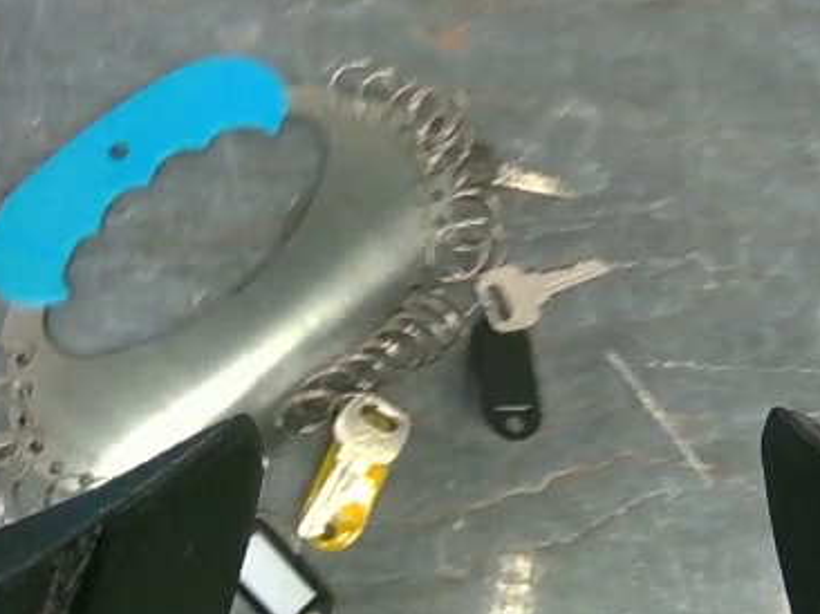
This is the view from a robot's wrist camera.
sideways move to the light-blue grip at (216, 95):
Left 4.1 in.
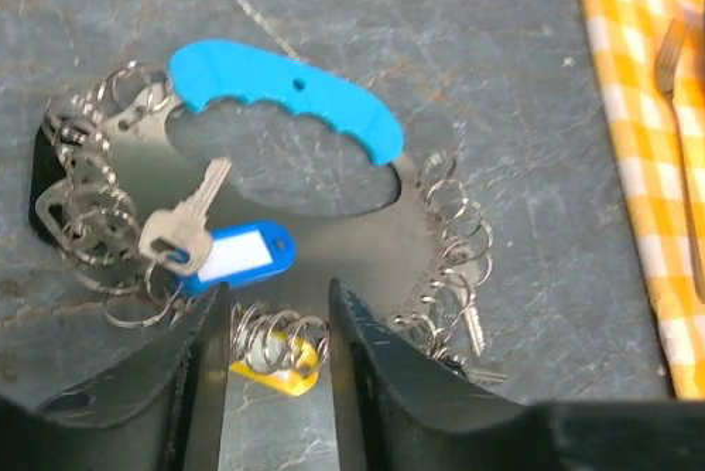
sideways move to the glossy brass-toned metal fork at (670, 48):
Right 11.8 in.
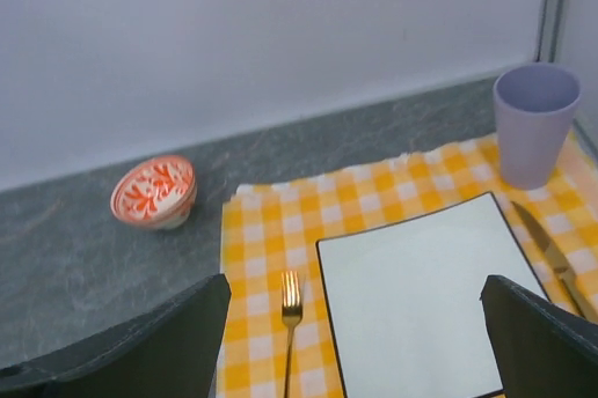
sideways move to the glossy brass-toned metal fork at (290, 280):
Left 3.0 in.
